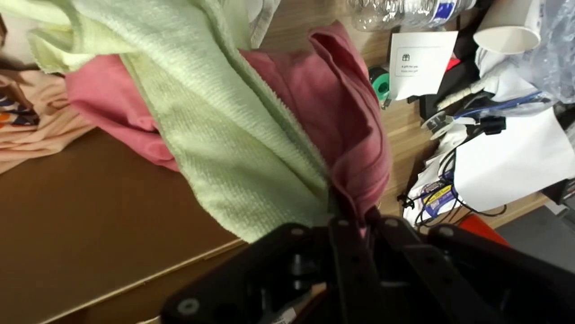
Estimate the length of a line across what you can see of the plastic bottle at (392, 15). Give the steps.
Actual size ~ 14.7 cm
Edges: (351, 15), (457, 15)
Size in pixels = 457 - 351 = 106 px
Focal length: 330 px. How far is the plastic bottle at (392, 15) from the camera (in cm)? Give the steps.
Distance from the camera = focal length * actual size / size in pixels = 330 * 14.7 / 106 = 45.8 cm
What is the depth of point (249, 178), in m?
0.158
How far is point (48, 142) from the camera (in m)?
0.359
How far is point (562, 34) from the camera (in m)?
0.474
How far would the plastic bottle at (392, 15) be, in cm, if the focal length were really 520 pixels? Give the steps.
Distance from the camera = focal length * actual size / size in pixels = 520 * 14.7 / 106 = 72.1 cm
